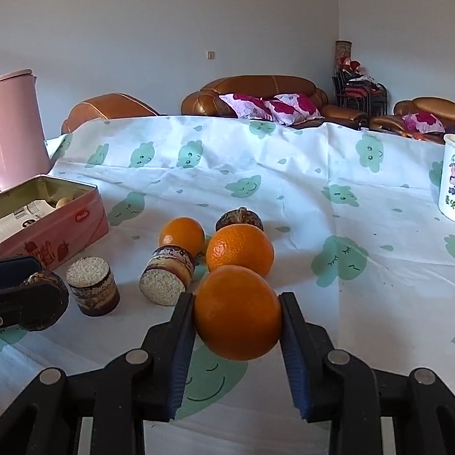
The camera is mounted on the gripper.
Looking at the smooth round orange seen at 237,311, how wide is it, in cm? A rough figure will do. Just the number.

3

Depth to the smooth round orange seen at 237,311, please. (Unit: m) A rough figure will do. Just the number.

0.10

